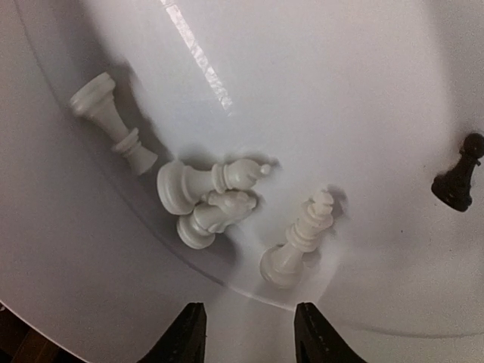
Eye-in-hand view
<question>Given the gripper's current pointing direction, how far ahead of the fingertips is the king at pixel (x=298, y=237)?
A: 63 mm
B: 16 mm
C: 32 mm
D: 125 mm</question>
<answer>B: 16 mm</answer>
<question>Is the king at pixel (x=298, y=237) left or right of the robot hand?
A: left
B: right</question>
<answer>B: right</answer>
<question>How much lateral travel brings the tool tip in line with the bishop at pixel (x=203, y=182)?</question>
<answer>17 mm to the left</answer>
<question>how much further forward from the jaw tips to the bishop at pixel (x=203, y=182)
A: 34 mm
B: 55 mm
C: 21 mm</question>
<answer>C: 21 mm</answer>
<question>Check whether the lone black pawn at pixel (x=458, y=182) sits less than 54 mm away from the jaw tips.
A: Yes
B: No</question>
<answer>B: No</answer>
